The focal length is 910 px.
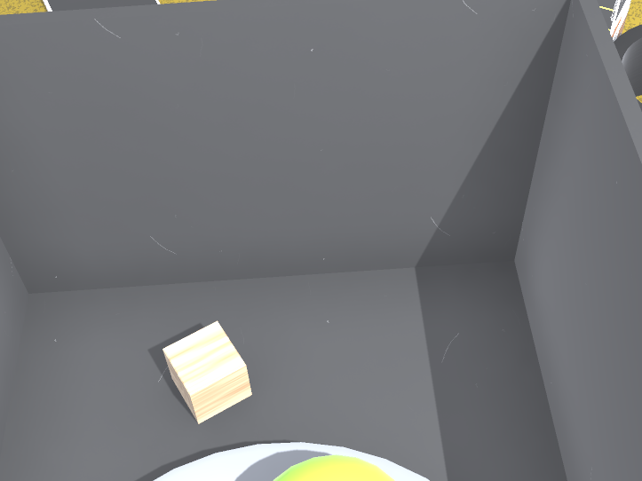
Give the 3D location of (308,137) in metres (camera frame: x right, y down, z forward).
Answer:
(-0.005, -0.044, 0.386)

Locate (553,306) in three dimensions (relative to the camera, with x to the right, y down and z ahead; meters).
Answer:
(0.100, 0.028, 0.393)

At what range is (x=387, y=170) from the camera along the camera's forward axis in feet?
1.329

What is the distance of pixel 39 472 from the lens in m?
0.402

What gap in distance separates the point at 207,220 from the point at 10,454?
0.450 ft

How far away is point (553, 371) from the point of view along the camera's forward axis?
401 millimetres

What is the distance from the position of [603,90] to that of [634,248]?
2.23 inches

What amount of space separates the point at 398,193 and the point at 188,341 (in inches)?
4.58

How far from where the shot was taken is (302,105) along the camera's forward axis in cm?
37.1

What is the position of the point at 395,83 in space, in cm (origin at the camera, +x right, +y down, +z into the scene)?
(3.0, -6.3, 36.5)

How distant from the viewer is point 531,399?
16.35 inches

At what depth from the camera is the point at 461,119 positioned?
38.3 centimetres

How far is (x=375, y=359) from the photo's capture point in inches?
16.97

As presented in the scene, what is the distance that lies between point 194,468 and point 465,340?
0.142 m

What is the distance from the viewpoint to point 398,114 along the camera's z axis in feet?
1.241

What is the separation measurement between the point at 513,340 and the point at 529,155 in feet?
0.298

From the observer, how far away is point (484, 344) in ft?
1.424
